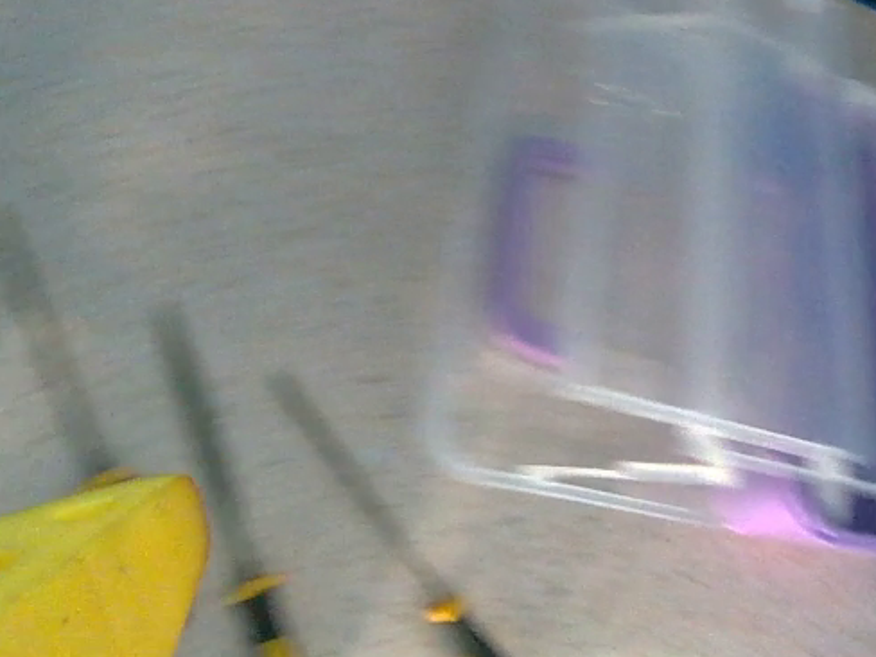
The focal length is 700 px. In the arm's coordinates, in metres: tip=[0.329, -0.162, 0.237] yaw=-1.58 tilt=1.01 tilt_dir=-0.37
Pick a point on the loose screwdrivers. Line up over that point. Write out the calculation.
Loose screwdrivers: at (270, 629)
Spot straight below the gripper: (268, 561)
Offset right in the picture ≈ 0.003 m
Offset up in the picture ≈ -0.023 m
Picture right, in the arm's axes = (cos(yaw), sin(yaw)) = (cos(-1.58), sin(-1.58)) = (-0.009, -1.000)
Picture up, in the arm's axes = (-sin(yaw), cos(yaw)) = (1.000, -0.009)
Move = offset right × picture right + offset up × picture up = 0.003 × (-0.009, -1.000) + (-0.023) × (1.000, -0.009) = (-0.023, -0.003) m
Target = tip + move = (0.329, -0.162) + (-0.023, -0.003) = (0.306, -0.165) m
Length of the move = √((-0.023)² + (-0.003)²) = 0.023 m
Lined up to begin with (within 0.02 m)? 0.023 ≥ 0.02, so no
